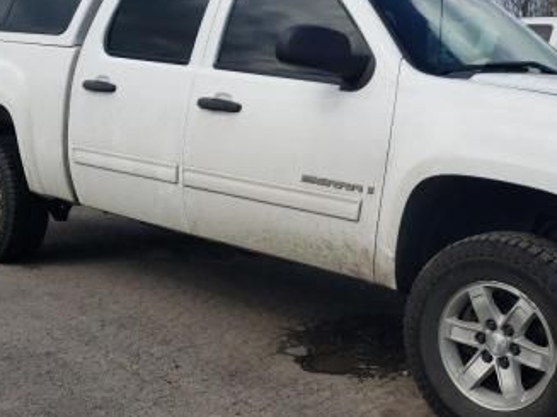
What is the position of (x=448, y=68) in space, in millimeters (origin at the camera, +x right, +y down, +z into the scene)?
(724, -596, 3843)

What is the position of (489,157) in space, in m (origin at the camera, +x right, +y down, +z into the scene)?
(0.79, -0.19, 3.39)

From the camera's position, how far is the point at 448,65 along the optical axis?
3.88 metres

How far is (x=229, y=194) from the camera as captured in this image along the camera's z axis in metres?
4.39

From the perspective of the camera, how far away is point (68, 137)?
5330 mm

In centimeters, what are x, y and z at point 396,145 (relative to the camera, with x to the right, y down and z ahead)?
(48, -26, 372)

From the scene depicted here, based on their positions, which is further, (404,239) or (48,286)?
(48,286)

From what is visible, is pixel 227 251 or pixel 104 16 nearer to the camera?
pixel 104 16

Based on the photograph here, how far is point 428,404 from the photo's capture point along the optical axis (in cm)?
369

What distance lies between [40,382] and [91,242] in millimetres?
2865

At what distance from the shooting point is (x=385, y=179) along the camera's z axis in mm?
3753

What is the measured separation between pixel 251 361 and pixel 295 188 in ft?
2.94

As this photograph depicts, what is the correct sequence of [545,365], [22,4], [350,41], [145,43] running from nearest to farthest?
1. [545,365]
2. [350,41]
3. [145,43]
4. [22,4]

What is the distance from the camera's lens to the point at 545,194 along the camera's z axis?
338 cm

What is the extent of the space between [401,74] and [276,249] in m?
1.04

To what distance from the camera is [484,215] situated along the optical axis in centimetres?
392

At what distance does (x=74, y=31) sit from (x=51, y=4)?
0.44 m

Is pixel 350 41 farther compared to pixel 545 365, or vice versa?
pixel 350 41

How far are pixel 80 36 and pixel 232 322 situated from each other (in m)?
1.85

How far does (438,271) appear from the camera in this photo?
354 cm

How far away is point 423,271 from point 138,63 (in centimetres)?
209

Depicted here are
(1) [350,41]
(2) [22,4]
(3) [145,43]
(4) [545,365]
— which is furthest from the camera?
(2) [22,4]

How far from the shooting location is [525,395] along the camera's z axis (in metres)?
3.35
